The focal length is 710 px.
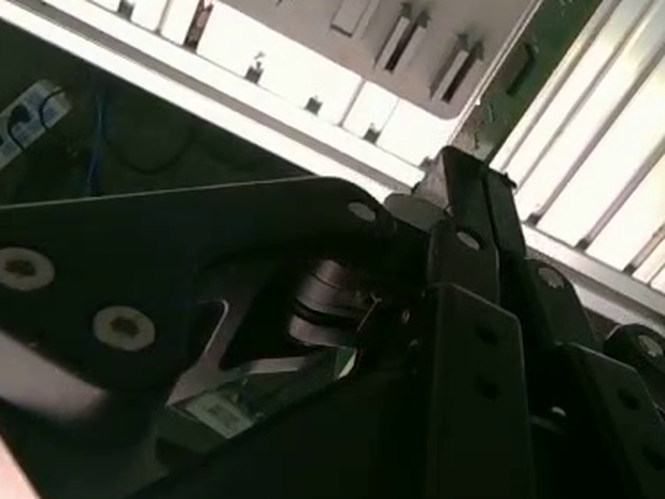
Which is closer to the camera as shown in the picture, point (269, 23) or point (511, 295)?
point (511, 295)

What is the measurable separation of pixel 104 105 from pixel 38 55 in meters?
0.139

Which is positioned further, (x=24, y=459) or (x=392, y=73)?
(x=392, y=73)

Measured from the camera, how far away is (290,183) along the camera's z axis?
0.115m

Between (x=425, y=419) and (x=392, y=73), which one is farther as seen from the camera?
(x=392, y=73)

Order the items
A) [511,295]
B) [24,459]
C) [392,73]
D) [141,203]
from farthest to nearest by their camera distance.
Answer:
[392,73], [511,295], [141,203], [24,459]

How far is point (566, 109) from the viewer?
41.0 cm

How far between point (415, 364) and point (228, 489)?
0.032 m

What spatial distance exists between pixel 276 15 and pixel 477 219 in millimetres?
297

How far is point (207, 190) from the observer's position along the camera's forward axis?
105 mm

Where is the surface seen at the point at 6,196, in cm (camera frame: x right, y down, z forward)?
(-65.8, -11.0, 151.7)

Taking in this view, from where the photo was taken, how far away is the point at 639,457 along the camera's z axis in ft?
0.267

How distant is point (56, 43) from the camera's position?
43.5cm

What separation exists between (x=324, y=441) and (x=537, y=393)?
0.044 m

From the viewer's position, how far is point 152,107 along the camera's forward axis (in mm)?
1367

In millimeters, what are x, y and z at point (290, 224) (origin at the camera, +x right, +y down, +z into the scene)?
(-6, -4, 106)

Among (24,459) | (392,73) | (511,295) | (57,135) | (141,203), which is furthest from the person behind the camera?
(57,135)

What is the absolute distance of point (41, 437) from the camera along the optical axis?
2.95 inches

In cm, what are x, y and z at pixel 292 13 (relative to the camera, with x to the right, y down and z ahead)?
(-2.2, -13.2, 39.6)

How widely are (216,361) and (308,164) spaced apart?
0.357 m

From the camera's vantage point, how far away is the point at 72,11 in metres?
0.424

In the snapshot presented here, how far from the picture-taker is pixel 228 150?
1395 mm

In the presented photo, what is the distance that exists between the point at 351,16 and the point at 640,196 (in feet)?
0.705
